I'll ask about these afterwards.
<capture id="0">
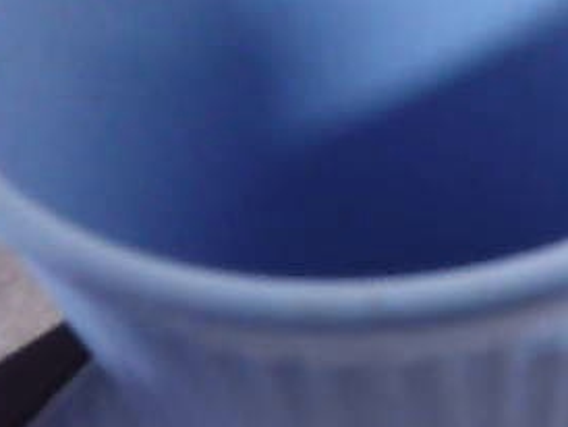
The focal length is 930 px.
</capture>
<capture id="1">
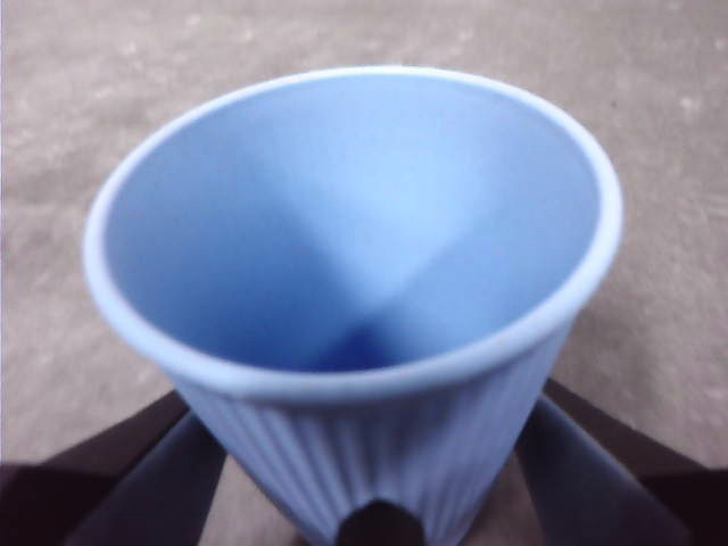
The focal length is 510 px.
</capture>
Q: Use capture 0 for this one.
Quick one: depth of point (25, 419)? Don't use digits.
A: nine centimetres
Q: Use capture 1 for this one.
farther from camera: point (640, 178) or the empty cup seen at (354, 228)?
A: point (640, 178)
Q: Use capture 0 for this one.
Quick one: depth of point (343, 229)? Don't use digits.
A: fourteen centimetres
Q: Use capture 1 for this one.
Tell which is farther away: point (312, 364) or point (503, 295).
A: point (312, 364)
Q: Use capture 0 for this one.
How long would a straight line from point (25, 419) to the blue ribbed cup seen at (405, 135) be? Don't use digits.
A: six centimetres
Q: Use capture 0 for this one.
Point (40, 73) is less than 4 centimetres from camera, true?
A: no
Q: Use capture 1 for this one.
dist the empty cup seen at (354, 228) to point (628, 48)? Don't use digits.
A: thirty-one centimetres
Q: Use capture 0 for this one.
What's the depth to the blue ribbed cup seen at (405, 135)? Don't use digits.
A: thirteen centimetres
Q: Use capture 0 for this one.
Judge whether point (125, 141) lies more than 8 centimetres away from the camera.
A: yes
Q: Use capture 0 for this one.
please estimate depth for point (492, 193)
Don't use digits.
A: fourteen centimetres
